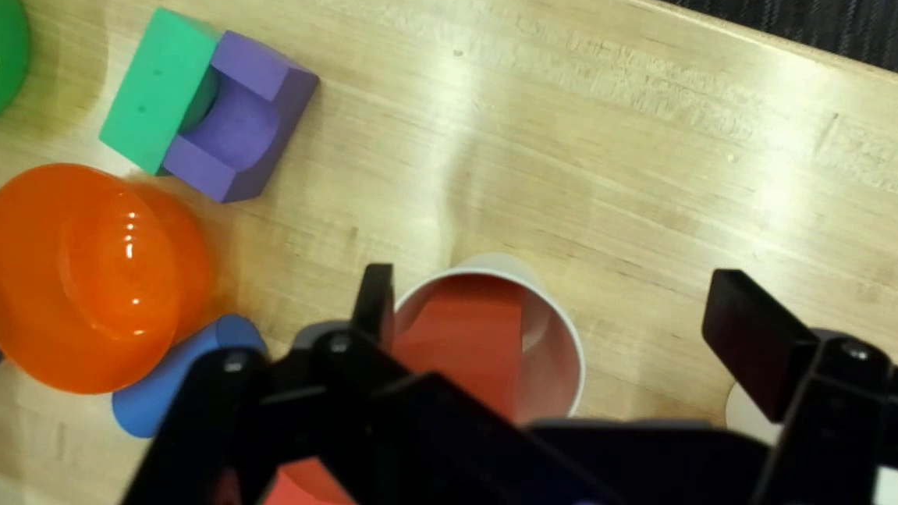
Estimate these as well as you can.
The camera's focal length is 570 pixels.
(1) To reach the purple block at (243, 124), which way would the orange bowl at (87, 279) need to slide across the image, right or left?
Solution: Right.
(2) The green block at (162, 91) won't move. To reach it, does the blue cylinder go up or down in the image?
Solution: Up.
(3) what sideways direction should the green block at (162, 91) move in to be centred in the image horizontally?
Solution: Right.
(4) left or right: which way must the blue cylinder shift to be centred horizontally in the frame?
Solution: Right.
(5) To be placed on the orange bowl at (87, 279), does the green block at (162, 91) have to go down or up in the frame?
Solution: Down.
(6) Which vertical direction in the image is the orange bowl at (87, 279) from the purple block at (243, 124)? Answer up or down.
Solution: Down.
